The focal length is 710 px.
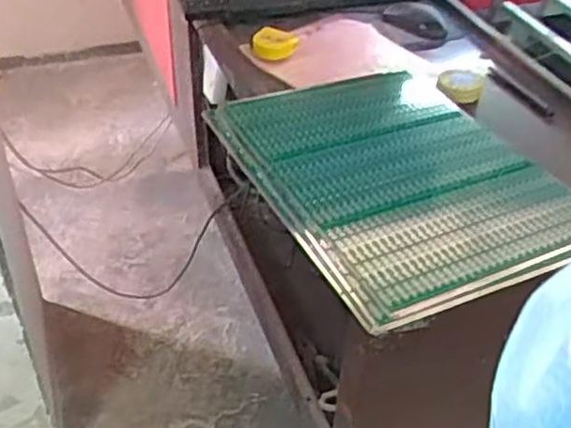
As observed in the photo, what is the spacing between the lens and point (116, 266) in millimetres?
2034

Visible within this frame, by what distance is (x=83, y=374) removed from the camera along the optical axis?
1.704 meters

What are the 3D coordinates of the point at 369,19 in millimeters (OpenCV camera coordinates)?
(141, -327, 1187)

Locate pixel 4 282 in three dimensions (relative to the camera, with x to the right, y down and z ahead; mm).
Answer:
(-467, 113, 1170)

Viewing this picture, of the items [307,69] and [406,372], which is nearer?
[406,372]

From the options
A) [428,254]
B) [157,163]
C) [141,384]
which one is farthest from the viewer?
[157,163]

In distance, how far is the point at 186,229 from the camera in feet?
7.340

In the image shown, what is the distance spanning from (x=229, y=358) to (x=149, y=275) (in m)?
0.410

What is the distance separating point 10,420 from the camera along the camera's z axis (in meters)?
1.406

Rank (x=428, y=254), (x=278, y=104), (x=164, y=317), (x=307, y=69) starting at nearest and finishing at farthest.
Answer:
(x=428, y=254), (x=278, y=104), (x=307, y=69), (x=164, y=317)

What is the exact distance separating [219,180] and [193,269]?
55.1cm

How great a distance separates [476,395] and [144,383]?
3.368ft

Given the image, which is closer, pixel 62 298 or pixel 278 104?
pixel 278 104

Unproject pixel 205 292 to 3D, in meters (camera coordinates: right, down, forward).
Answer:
(-0.225, 0.220, 1.982)

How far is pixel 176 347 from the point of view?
1.819 meters

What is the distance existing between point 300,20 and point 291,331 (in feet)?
1.709

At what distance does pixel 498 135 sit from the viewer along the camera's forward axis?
2.977 ft

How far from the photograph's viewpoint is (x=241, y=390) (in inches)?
67.28

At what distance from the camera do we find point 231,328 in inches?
72.97

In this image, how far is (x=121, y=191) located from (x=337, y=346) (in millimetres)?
1269

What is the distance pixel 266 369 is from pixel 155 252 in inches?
23.77

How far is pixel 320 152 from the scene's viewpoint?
33.77 inches

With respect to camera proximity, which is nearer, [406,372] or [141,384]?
[406,372]
